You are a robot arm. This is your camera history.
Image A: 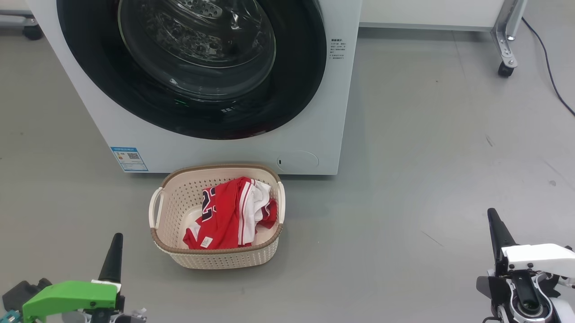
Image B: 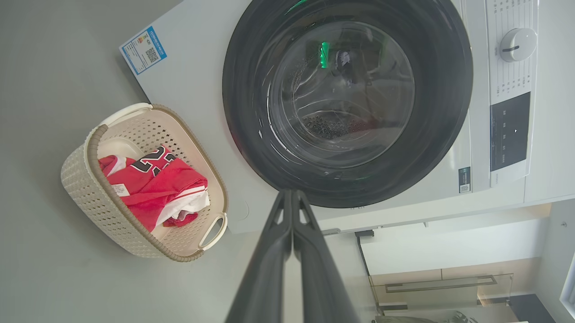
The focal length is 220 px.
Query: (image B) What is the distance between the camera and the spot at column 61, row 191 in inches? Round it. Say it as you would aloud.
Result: Fourteen inches
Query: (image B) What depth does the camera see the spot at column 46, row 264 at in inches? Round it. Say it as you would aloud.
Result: Thirteen inches
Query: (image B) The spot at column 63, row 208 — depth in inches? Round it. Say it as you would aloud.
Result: Fourteen inches
